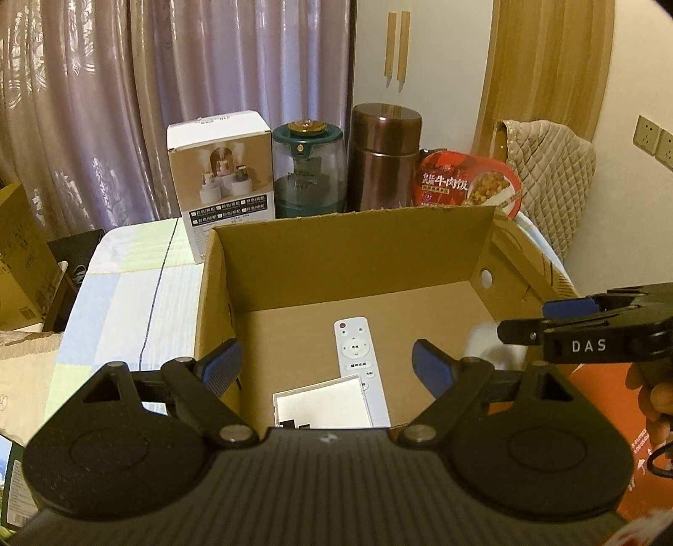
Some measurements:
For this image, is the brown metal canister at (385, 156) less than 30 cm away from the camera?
no
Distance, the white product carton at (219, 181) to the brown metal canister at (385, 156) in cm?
23.3
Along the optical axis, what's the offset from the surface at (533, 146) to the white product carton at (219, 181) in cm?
-16.5
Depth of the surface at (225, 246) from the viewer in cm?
30.2
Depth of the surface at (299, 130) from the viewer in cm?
40.2
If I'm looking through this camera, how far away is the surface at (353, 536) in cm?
3.4
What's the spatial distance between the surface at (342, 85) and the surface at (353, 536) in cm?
136.8
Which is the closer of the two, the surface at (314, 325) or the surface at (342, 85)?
surface at (314, 325)
